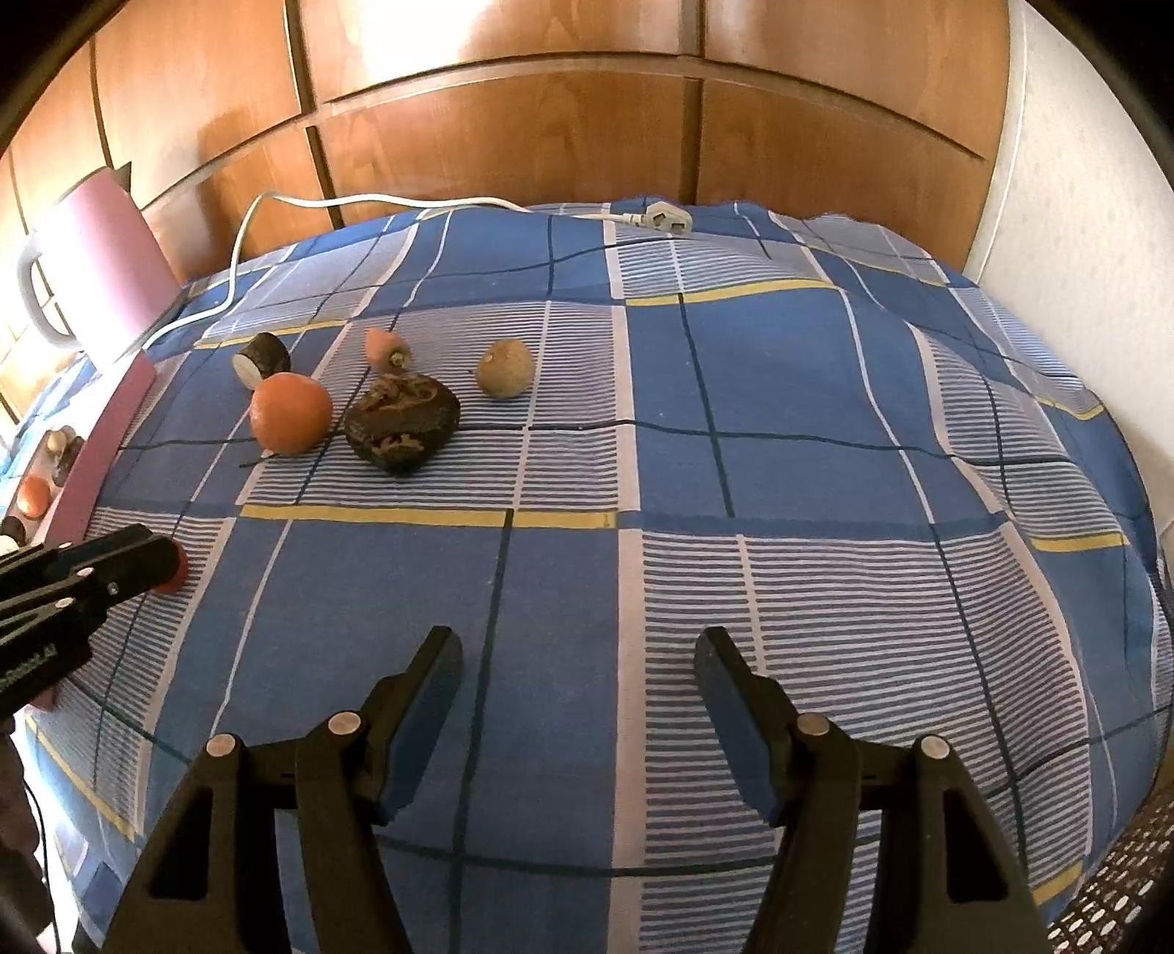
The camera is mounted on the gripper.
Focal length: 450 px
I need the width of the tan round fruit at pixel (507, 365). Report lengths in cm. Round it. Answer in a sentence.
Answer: The tan round fruit at pixel (507, 365) is approximately 3 centimeters in width.
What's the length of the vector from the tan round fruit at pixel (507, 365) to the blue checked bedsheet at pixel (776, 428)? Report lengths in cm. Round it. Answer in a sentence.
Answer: The distance of the tan round fruit at pixel (507, 365) from the blue checked bedsheet at pixel (776, 428) is about 12 centimeters.
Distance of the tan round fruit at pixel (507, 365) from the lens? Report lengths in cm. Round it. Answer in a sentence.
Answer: The camera's distance to the tan round fruit at pixel (507, 365) comes out to 18 centimeters.
